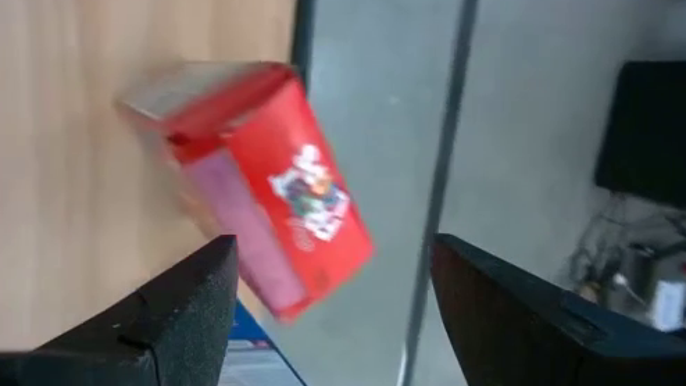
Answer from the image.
I'm checking: the spot at (x=560, y=50) further than 5 ft from the camera? Return a boolean.
True

Determine the distance from the spot at (x=328, y=40) to the spot at (x=113, y=114). Tell me briefly.
Straight line: 4.0 ft.

What distance separates the spot at (x=113, y=114) from the camera? Tell me briefly.
Approximately 0.7 ft.

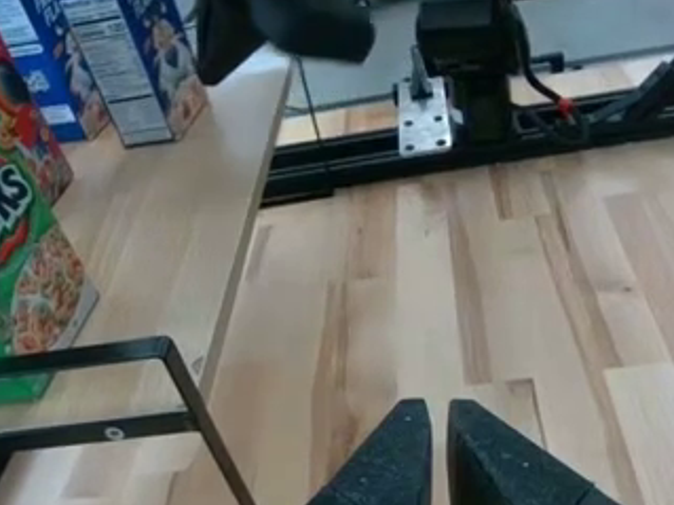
I'm checking: the spot at (x=436, y=94) further than 3 ft from the camera? Return a boolean.
False

Determine the distance from the spot at (x=626, y=110) to the spot at (x=470, y=370). Tell me briefly.
Straight line: 1.1 ft.

What distance separates the spot at (x=108, y=248) from the camera? Tell me briefly.
Approximately 1.2 ft.

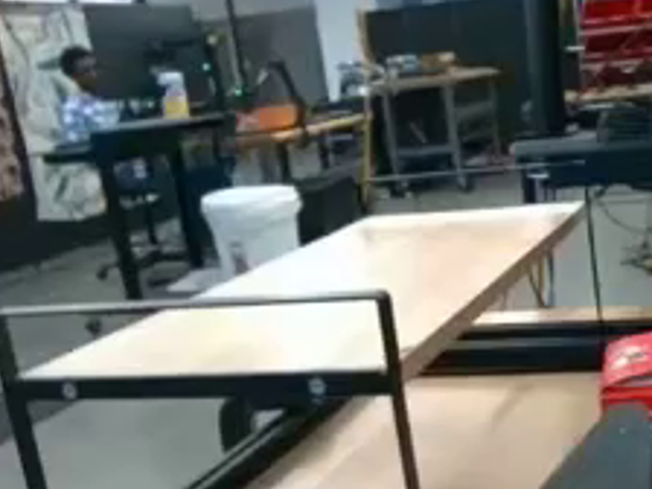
I'm checking: the spot at (x=167, y=152) further than 8 ft from the camera? Return a boolean.
True

Determine the distance from the spot at (x=126, y=184) to the spot at (x=167, y=152). Tell me briefly.
Straight line: 1.5 ft.

What distance separates the spot at (x=112, y=196) from the camera? Tell me briefly.
Approximately 15.3 ft.

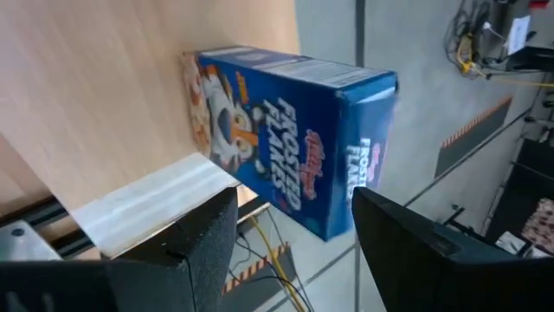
I'm checking: the spot at (x=331, y=219) further than 0.3 ft from the camera? Return a boolean.
True

Determine the distance from the spot at (x=331, y=219) to the spot at (x=52, y=295). Tell me briefly.
Straight line: 0.3 ft.

What distance separates the spot at (x=389, y=163) from the camera? Tell me briefly.
Approximately 7.7 ft.

